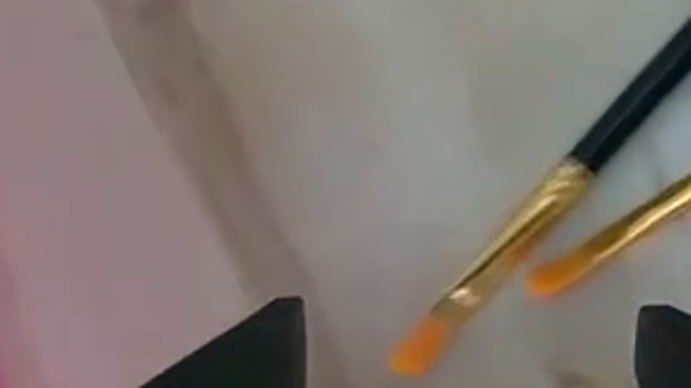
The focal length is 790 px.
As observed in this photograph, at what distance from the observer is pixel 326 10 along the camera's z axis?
0.151m

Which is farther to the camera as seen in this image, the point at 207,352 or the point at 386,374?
the point at 386,374

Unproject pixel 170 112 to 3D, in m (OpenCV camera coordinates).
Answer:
(-0.034, -0.016, 0.157)

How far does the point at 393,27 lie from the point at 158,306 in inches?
2.71

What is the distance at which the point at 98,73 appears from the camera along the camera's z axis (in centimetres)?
16.4

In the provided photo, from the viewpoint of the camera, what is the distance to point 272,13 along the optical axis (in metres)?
0.154

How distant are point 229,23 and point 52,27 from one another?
0.040 meters

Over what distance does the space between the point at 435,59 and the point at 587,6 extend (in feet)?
0.094

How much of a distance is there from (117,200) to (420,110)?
2.46 inches

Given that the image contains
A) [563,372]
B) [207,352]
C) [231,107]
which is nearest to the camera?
[207,352]

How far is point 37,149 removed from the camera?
0.541 feet

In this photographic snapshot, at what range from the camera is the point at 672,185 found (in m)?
0.128

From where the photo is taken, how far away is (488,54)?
141 millimetres

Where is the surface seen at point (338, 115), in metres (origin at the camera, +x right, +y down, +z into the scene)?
(-0.001, -0.015, 0.147)

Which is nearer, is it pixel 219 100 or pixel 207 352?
pixel 207 352

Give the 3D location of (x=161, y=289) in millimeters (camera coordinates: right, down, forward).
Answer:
(-35, 18, 153)

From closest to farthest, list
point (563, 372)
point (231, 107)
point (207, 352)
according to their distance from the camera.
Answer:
1. point (207, 352)
2. point (563, 372)
3. point (231, 107)

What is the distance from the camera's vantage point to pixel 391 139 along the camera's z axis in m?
0.144

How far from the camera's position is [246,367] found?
0.276ft

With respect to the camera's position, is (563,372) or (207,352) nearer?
(207,352)

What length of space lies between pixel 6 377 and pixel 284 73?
8.1 centimetres

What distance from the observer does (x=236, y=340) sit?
0.301 feet

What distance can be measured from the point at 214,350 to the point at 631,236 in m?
0.075
